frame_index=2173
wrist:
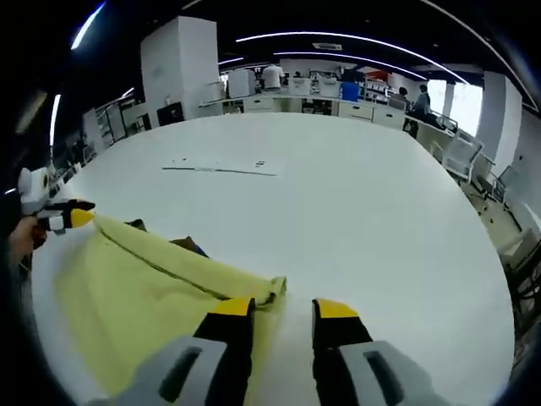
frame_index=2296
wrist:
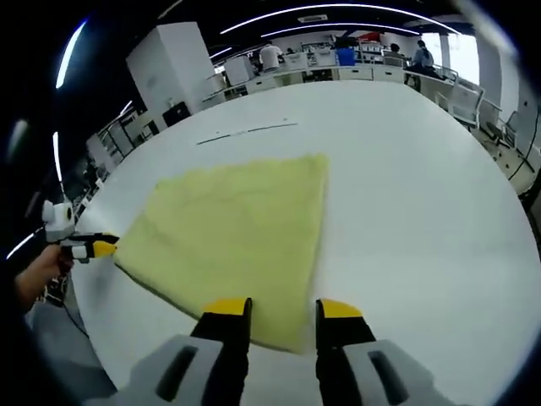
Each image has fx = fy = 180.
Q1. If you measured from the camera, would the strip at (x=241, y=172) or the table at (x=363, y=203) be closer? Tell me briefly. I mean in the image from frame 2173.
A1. Looks like the table.

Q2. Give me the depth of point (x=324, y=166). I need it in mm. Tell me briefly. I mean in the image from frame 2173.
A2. Depth: 317 millimeters.

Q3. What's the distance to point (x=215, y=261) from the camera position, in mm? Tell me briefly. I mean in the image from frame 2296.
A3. Roughly 157 millimeters.

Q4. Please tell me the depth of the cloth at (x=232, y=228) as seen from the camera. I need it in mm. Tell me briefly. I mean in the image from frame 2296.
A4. Estimated at 184 millimeters.

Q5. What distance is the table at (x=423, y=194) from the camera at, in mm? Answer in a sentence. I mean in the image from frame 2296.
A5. It's 153 millimeters away.

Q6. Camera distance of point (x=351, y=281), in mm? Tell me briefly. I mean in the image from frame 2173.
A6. Close to 148 millimeters.

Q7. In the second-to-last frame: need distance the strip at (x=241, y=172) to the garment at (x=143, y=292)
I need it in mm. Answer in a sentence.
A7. The distance is about 245 millimeters.

